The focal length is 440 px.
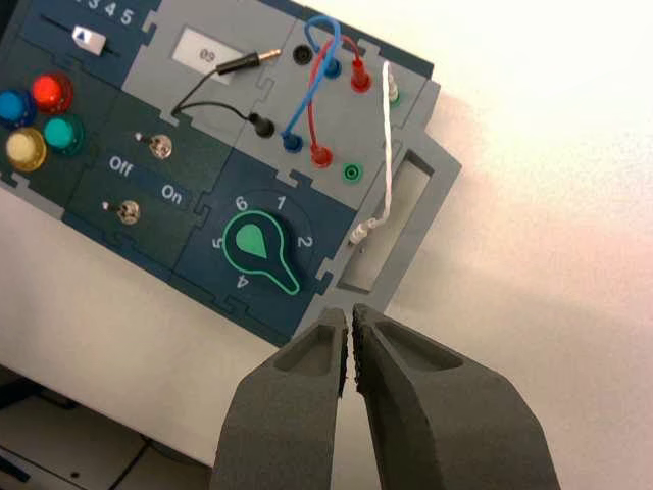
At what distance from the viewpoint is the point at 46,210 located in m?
0.33

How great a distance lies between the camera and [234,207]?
30.9 centimetres

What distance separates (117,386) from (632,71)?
520 millimetres

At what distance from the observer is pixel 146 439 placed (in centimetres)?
60.4

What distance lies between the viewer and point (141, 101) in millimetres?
319

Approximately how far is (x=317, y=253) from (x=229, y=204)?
73mm

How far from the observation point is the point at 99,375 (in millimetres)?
423

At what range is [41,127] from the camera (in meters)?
0.33

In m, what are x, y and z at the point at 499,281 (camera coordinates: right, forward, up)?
(0.142, 0.357, -0.030)

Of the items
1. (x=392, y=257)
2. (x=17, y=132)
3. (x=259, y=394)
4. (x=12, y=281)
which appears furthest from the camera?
(x=12, y=281)

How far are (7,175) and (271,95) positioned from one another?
0.22 meters

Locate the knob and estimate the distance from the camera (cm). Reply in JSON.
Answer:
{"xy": [261, 250], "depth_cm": 28.5}

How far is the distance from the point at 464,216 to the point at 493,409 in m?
0.30

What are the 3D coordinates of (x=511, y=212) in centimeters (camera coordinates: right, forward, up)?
(15.0, 35.0, 2.6)

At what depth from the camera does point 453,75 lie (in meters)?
0.34

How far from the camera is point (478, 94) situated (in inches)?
13.54

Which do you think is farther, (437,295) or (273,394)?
(437,295)

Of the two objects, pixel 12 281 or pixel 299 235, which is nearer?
pixel 299 235
